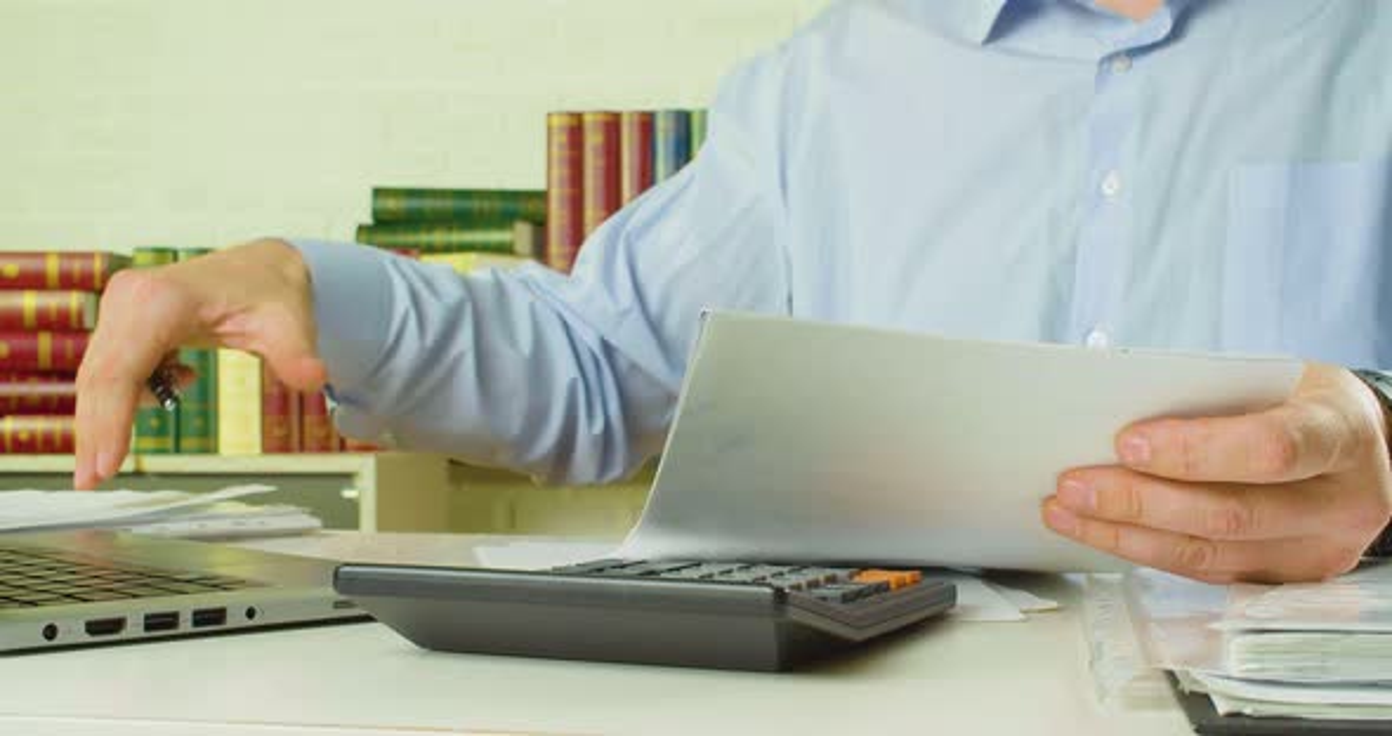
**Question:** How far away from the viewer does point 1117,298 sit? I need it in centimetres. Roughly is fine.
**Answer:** 148

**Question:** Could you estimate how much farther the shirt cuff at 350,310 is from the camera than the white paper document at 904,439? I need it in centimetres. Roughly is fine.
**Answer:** 35

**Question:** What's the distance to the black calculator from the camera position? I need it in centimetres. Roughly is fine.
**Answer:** 86

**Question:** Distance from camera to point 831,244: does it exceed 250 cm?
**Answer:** no

